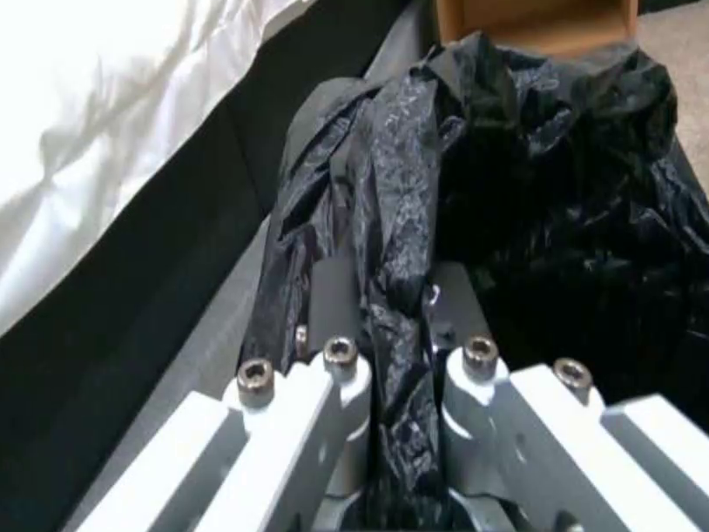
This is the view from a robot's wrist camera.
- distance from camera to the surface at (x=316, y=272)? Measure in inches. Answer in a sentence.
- Relative to the camera, the surface at (x=316, y=272) sits at a depth of 4.7 in.
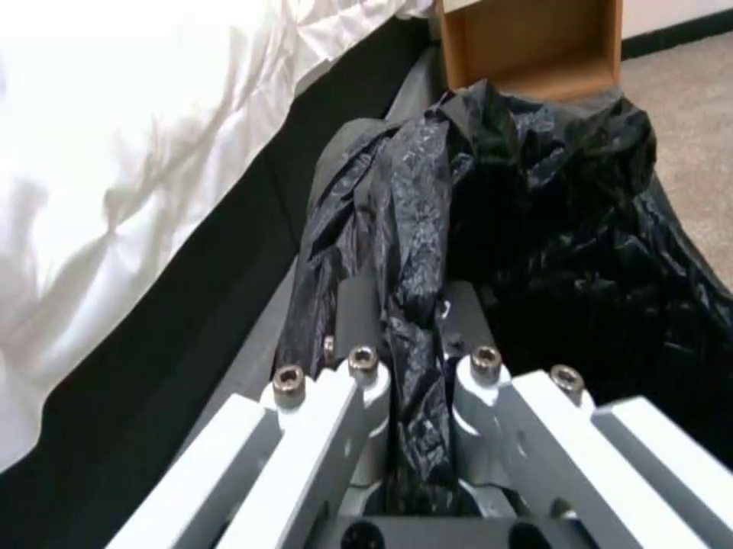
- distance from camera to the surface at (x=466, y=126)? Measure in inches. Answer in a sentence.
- Relative to the camera, the surface at (x=466, y=126) sits at a depth of 5.6 in.
